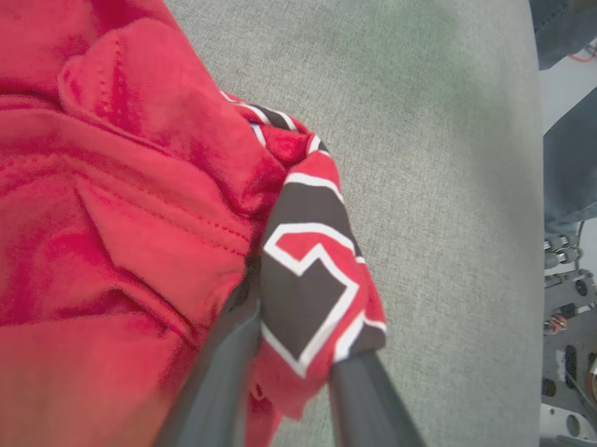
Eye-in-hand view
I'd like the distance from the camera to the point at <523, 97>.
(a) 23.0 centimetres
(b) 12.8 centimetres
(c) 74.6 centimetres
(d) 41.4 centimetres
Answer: a
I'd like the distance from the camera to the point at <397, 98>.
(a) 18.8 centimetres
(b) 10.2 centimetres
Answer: a
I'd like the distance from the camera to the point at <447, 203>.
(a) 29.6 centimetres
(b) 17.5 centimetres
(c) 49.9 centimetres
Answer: b
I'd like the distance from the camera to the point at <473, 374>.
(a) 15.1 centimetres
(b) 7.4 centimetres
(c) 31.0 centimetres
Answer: a
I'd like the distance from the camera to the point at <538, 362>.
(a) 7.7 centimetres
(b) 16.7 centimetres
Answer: b
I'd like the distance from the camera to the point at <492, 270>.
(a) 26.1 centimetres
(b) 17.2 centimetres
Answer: b
